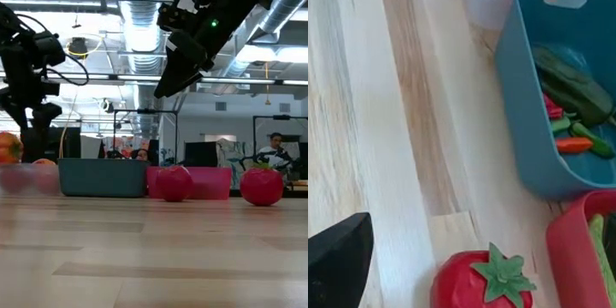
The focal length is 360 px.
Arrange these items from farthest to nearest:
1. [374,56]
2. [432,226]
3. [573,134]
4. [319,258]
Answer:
1. [573,134]
2. [374,56]
3. [432,226]
4. [319,258]

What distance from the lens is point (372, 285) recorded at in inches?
10.08

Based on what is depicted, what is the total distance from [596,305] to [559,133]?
168 millimetres

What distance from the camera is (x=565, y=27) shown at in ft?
1.291

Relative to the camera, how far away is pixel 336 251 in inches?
3.15

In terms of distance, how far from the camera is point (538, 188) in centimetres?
30.7

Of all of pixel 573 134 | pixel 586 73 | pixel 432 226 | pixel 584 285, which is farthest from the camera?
pixel 586 73

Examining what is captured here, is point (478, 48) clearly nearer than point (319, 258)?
No

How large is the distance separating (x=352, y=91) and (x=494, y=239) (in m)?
0.177

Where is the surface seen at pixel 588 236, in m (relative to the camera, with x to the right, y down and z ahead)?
(0.090, 0.059, 0.257)

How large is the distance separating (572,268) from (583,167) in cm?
11.8

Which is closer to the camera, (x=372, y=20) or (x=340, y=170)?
(x=340, y=170)

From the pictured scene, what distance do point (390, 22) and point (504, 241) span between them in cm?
23.5

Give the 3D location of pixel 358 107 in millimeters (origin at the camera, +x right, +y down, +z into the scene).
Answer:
(-89, -40, 310)

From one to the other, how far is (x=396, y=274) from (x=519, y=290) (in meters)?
0.093

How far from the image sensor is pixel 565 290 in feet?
0.945

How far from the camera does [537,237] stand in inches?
12.47

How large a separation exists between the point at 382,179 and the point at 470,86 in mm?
132

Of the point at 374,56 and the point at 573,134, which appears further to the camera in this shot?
the point at 573,134

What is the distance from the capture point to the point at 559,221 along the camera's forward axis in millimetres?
298

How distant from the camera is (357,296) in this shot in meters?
0.092

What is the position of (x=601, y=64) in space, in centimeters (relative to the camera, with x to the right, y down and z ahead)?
(15.2, -9.7, 40.0)

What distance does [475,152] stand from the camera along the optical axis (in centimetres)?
33.1
